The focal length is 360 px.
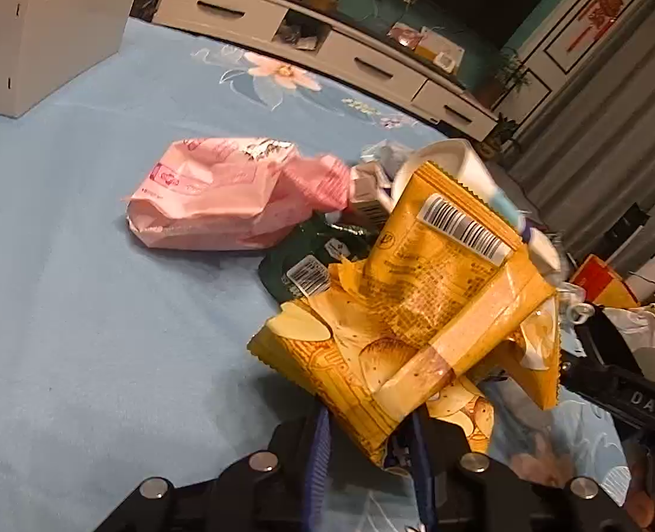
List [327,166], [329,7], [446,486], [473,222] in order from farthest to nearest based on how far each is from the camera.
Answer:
[329,7], [327,166], [473,222], [446,486]

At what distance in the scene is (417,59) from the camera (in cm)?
170.2

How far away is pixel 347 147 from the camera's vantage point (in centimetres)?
40.4

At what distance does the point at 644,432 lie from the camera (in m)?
0.11

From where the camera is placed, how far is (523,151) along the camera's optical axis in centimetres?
242.5

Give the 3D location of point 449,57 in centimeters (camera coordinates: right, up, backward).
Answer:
(69.3, 128.8, -185.3)

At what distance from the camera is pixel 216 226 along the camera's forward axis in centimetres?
18.0

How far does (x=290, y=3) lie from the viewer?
137.0cm

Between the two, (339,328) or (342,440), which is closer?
(339,328)

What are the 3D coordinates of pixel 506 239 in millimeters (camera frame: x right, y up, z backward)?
(59, 10, -110)

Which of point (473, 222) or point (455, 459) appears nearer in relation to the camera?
point (455, 459)

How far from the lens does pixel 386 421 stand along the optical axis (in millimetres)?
97

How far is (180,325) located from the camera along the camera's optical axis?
0.577ft

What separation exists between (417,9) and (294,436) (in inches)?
89.12

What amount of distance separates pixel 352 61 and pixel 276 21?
445mm

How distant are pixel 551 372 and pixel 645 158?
2411 millimetres

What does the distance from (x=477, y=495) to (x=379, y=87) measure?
202.0 cm

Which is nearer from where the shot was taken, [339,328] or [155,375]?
[339,328]

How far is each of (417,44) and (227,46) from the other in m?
1.81

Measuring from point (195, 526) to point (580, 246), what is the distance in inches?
97.55

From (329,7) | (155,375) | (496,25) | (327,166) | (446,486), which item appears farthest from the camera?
(496,25)

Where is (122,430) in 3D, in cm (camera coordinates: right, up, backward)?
(-9.1, -6.7, -12.7)

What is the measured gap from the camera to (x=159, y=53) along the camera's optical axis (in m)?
0.37
